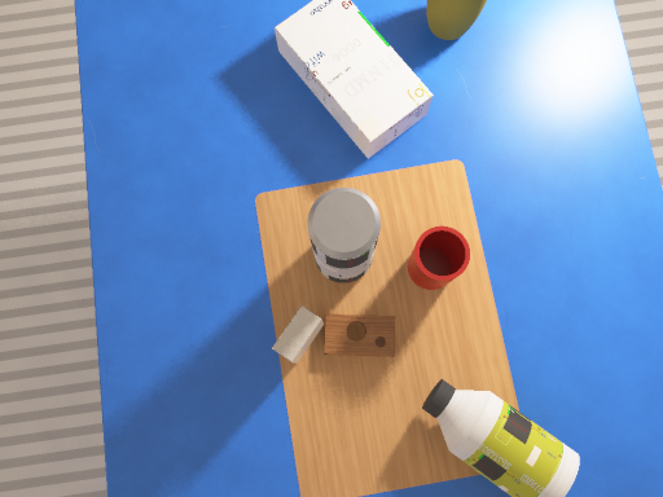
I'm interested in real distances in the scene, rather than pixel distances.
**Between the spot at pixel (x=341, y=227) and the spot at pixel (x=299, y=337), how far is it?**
about 10.8 cm

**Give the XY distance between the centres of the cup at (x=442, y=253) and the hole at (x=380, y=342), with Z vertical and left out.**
about 8.4 cm

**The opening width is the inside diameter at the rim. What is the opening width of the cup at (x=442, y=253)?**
about 3.8 cm

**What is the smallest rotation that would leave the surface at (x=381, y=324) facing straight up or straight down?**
about 0 deg

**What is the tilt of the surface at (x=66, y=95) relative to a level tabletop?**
about 0 deg

